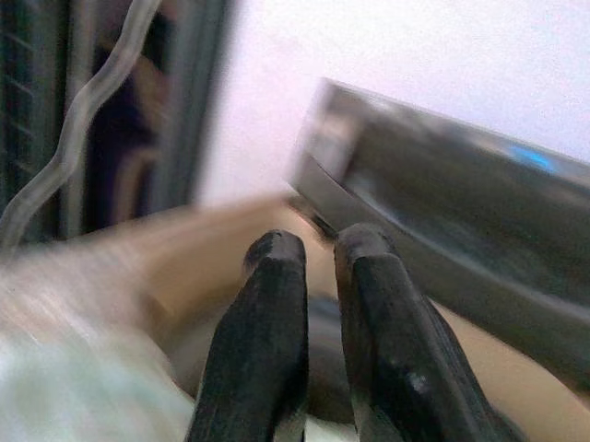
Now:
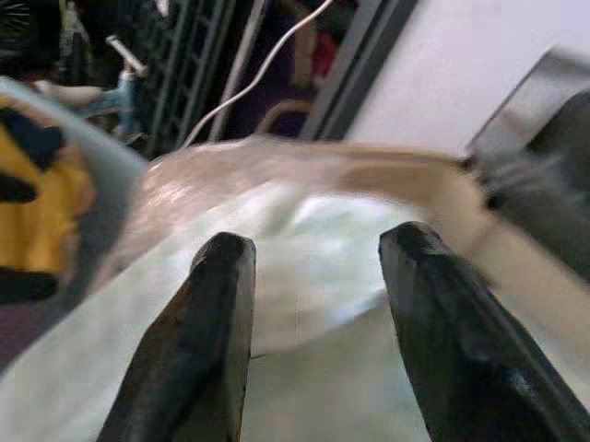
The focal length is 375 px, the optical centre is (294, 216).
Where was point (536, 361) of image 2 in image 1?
on the gripper
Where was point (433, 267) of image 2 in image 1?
on the gripper
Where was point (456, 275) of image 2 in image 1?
on the gripper
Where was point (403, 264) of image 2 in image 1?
on the gripper
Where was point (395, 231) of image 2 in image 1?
on the gripper
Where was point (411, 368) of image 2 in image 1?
on the gripper
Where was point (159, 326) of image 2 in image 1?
on the gripper
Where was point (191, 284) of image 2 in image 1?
on the gripper
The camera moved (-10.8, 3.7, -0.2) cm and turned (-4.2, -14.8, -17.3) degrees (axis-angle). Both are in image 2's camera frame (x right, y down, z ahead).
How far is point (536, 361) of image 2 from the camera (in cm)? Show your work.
In image 1: it moves with the camera, so can't triangulate
Depth by eye ≈ 6.0 cm
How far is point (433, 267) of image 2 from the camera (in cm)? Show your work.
In image 1: it moves with the camera, so can't triangulate
Depth by eye ≈ 7.2 cm
